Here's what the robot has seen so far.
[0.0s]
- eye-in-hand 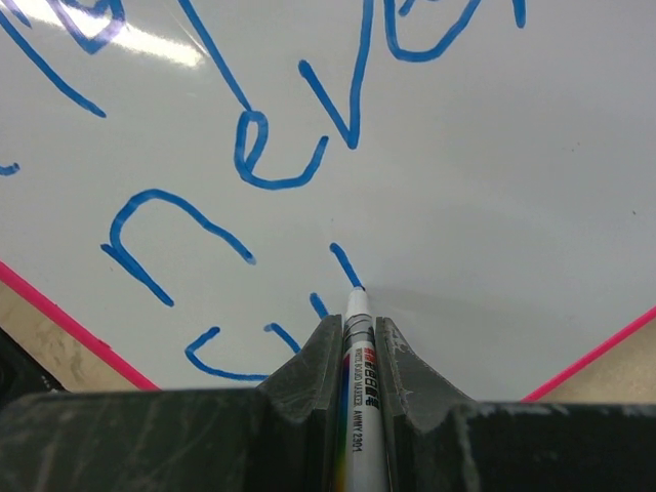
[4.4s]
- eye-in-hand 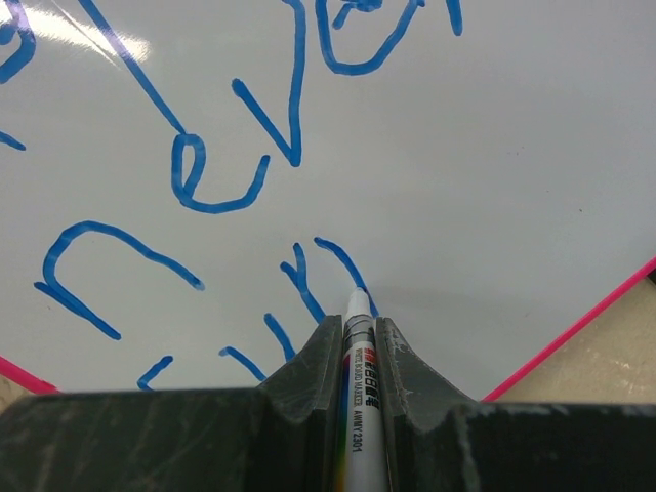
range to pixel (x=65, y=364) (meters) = 0.174
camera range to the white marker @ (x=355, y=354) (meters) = 0.116
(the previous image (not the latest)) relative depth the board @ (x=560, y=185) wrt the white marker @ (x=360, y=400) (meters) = 0.086
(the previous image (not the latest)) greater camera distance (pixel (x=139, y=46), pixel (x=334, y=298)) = pixel (x=334, y=298)
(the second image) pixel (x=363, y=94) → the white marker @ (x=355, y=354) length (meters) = 0.095
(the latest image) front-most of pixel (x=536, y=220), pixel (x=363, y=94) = pixel (x=363, y=94)
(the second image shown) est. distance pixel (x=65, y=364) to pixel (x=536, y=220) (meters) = 0.200
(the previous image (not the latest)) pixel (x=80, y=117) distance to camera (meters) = 0.156
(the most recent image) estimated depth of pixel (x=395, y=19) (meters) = 0.155
